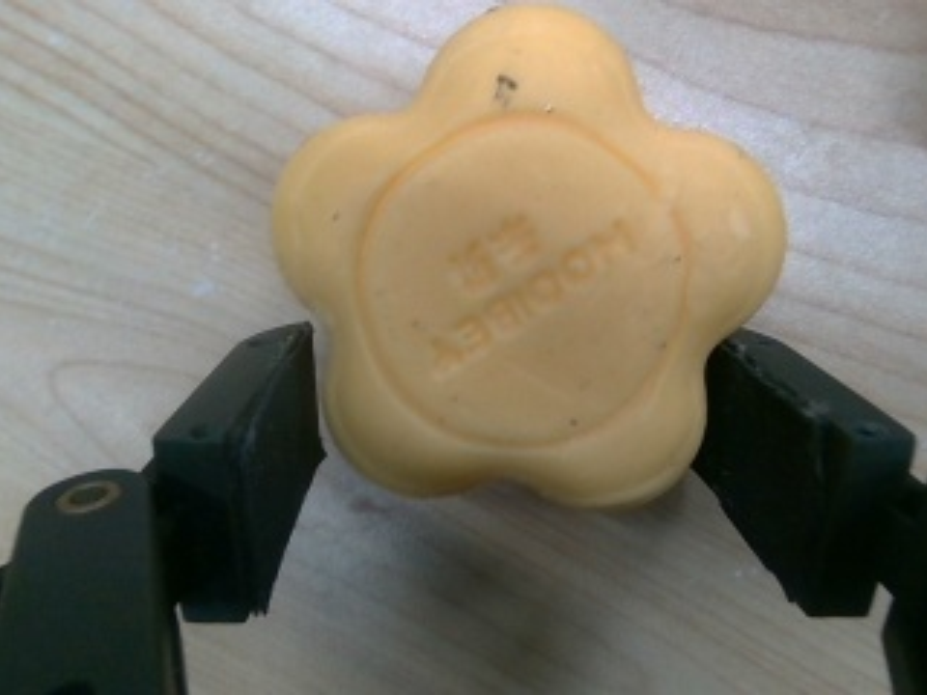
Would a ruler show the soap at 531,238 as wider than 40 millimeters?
yep
